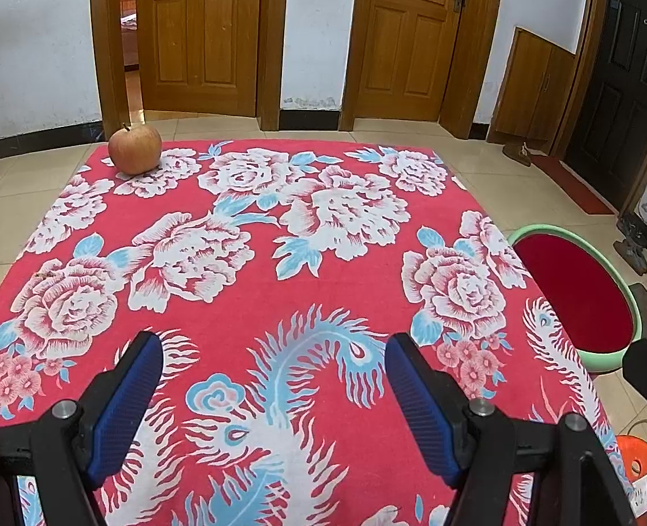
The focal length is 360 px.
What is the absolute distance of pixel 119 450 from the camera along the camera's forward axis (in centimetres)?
6.8

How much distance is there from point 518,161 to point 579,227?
2.343ft

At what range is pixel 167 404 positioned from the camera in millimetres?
203

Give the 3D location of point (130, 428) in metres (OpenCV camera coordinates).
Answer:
(-0.049, 0.045, 0.076)

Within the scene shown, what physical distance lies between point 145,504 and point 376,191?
0.402 meters

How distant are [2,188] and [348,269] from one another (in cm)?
187.1

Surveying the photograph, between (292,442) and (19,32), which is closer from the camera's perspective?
(292,442)

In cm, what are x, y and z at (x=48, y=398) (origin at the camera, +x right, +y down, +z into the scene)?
(-18.5, 9.9, 17.8)

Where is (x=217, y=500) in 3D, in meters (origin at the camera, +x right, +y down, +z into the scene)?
(-0.056, 0.138, 0.164)

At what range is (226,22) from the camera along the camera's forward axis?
1583 mm

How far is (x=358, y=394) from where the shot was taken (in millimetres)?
233

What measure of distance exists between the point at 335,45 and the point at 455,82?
3.256 feet

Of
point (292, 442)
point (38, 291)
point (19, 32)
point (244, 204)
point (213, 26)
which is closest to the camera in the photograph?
point (292, 442)

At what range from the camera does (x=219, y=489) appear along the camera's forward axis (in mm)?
169

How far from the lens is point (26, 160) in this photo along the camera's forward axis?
1.406 meters

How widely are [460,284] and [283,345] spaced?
18.4 centimetres

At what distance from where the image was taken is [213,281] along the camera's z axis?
0.290 m

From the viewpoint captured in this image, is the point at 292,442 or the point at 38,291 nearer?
the point at 292,442

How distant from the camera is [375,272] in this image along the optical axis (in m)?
0.325

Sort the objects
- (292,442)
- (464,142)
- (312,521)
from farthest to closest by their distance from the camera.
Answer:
(464,142) > (292,442) > (312,521)

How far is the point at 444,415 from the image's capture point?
3.02 inches

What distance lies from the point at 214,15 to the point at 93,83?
77.4 centimetres

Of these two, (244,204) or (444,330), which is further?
(244,204)
